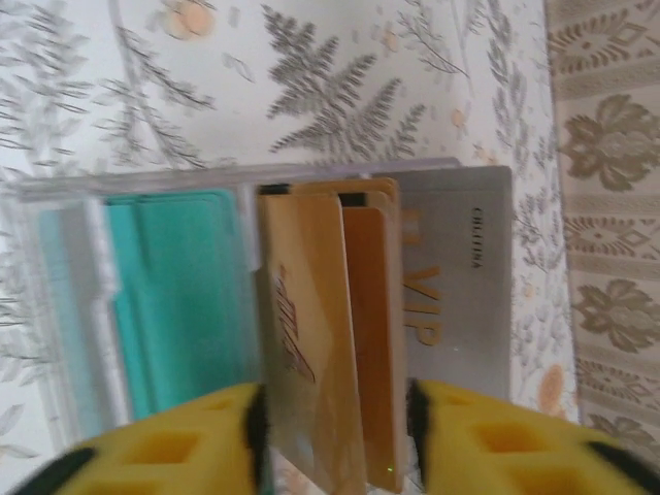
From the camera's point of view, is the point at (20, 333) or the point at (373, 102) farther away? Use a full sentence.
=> In terms of distance to the camera, between the point at (373, 102) and the point at (20, 333) the larger belongs to the point at (373, 102).
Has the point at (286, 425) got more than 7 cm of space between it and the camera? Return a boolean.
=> true
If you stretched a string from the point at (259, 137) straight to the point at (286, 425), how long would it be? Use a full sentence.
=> The point at (259, 137) and the point at (286, 425) sit about 10.1 cm from each other.
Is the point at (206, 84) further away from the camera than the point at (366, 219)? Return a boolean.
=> true
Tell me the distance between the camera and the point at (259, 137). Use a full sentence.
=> The distance from the camera to the point at (259, 137) is 15.3 cm.
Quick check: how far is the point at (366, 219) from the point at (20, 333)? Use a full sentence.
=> distance from the point at (366, 219) to the point at (20, 333) is roughly 10.6 cm
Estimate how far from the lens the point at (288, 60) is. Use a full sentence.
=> The point at (288, 60) is at a depth of 15.6 cm.
